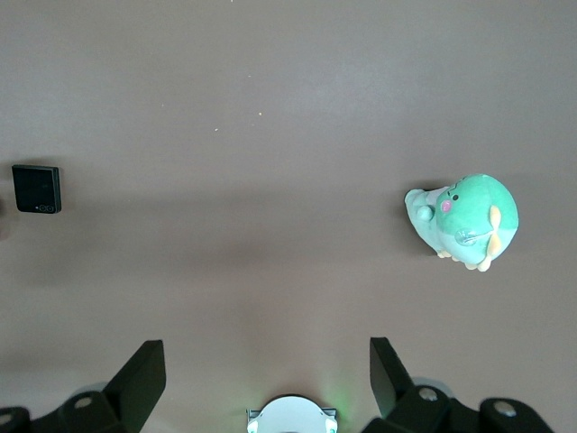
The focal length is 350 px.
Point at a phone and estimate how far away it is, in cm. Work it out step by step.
Pixel: (36, 188)
Edge pixels: (36, 166), (36, 212)
Apparent size = 212 - 166 = 46 px
Physical size ≈ 8.4 cm
Distance from the camera = focal length * physical size / apparent size = 350 * 8.4 / 46 = 63.9 cm
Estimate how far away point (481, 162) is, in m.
0.601
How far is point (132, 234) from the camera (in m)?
0.645
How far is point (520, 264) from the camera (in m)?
0.645
